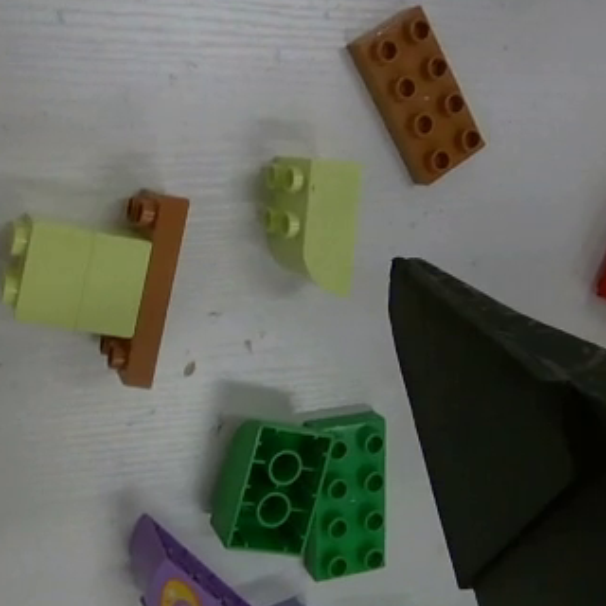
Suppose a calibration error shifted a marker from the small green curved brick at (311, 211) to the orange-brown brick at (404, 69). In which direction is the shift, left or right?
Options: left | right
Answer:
right
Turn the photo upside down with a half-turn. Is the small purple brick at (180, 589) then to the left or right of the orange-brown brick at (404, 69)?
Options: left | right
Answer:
right
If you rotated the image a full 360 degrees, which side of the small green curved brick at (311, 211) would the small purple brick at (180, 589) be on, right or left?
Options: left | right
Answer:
left
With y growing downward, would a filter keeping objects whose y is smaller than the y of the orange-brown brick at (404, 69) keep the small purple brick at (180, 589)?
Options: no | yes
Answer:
no
